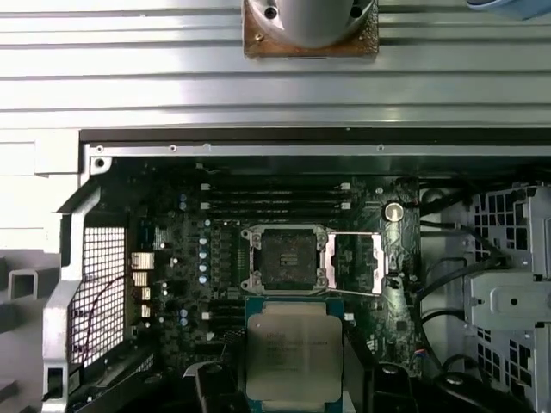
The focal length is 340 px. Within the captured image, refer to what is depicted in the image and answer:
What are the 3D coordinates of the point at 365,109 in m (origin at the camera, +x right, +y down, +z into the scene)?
(0.107, -0.117, 0.398)

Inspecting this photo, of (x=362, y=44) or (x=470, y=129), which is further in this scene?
(x=362, y=44)

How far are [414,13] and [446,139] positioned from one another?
0.879ft

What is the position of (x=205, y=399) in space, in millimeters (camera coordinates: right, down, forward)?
(-18, 51, 90)

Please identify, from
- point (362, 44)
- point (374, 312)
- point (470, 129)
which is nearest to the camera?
point (470, 129)

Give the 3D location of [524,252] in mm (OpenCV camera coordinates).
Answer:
(220, 37, 297)

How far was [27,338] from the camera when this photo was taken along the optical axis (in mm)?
385

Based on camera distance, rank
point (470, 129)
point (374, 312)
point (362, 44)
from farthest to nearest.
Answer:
point (362, 44) → point (374, 312) → point (470, 129)

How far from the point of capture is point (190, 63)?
40.4 cm

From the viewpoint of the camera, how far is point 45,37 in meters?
0.410

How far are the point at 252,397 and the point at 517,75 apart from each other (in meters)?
0.459

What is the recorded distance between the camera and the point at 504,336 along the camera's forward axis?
1.059 ft

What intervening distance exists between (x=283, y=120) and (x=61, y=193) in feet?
0.814

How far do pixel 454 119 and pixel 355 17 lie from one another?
0.161 meters

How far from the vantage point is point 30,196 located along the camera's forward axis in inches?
15.79

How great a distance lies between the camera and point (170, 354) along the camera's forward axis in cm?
36.7

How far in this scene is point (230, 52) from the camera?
1.326ft

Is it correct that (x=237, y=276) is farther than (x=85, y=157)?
Yes

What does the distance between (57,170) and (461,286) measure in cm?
40.3

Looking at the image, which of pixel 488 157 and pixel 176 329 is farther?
pixel 176 329

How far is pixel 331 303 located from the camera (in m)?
0.163

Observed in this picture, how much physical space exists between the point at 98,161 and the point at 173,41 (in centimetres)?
24.4

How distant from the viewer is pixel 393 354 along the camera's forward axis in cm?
36.3
